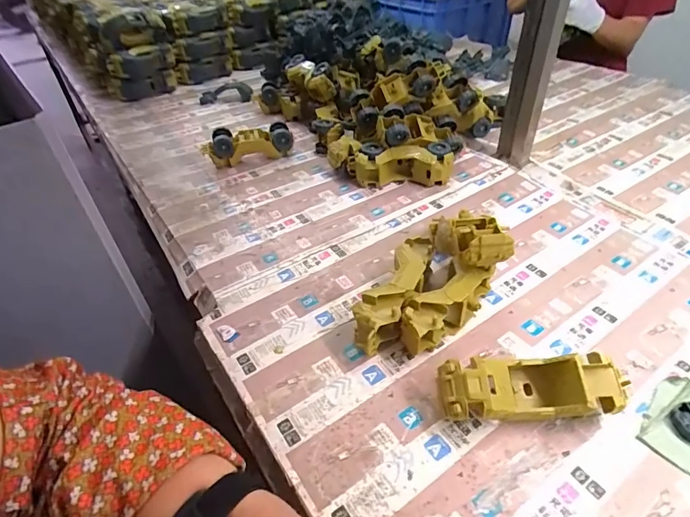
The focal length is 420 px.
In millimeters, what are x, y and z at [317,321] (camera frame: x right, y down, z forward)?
(-34, 76, 511)

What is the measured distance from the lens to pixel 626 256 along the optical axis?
0.582m

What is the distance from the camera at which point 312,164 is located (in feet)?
2.764

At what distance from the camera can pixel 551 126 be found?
2.966 feet

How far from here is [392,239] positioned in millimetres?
623

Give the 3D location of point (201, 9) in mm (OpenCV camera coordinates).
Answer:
(-529, -915, 1534)

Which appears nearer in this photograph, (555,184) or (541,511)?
(541,511)

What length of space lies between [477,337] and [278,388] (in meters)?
0.233

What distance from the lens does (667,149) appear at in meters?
0.812

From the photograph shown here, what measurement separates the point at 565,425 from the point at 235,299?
39.7cm

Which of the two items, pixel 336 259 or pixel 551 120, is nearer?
pixel 336 259

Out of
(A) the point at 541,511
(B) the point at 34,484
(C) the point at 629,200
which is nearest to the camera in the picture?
(B) the point at 34,484

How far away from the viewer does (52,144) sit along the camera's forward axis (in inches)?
17.12

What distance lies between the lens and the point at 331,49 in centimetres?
102.1

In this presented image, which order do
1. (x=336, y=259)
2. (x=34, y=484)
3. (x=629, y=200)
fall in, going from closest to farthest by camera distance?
(x=34, y=484) → (x=336, y=259) → (x=629, y=200)

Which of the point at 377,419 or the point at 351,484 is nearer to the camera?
the point at 351,484

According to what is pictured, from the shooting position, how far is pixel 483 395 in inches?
14.76

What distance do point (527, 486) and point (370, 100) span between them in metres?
0.676

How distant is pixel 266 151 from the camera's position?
85.2 centimetres

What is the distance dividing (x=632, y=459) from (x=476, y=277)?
0.218 meters

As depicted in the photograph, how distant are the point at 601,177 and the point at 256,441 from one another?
2.320 feet

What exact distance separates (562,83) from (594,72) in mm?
146

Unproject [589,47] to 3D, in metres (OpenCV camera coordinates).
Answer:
(0.724, -0.626, 1.249)
